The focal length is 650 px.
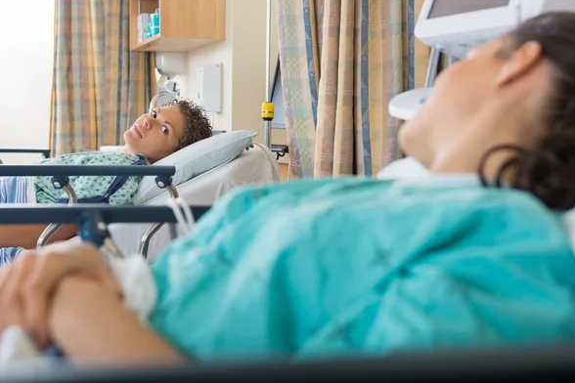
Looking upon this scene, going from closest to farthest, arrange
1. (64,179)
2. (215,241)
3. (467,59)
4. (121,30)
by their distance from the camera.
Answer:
(215,241) < (467,59) < (64,179) < (121,30)

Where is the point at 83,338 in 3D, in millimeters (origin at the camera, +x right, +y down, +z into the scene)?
(-216, 156, 692)

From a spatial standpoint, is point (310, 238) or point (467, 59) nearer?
point (310, 238)

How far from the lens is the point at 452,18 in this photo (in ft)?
5.36

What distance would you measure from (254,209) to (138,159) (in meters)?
1.75

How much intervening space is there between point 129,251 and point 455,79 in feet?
4.90

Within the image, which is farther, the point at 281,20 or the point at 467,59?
the point at 281,20

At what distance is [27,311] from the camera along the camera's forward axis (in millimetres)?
742

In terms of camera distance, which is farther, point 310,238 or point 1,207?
point 1,207

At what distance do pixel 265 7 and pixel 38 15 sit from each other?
7.47 feet

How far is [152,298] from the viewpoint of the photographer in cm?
80

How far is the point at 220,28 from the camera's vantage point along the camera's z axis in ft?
12.0

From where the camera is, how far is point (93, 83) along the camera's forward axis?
4.65 meters

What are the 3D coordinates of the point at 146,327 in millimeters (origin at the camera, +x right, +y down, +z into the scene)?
(-153, 148, 711)

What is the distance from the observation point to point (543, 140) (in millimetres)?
894

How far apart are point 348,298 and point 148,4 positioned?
14.1 feet

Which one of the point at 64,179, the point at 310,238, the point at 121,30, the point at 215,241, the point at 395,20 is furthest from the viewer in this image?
the point at 121,30

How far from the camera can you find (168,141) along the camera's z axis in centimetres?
275

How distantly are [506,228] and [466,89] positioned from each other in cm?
33

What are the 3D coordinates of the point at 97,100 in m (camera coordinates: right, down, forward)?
(-1.34, -0.65, 4.62)

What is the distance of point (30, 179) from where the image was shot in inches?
97.5

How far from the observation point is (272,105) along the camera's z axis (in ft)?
9.60

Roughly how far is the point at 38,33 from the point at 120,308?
481 cm
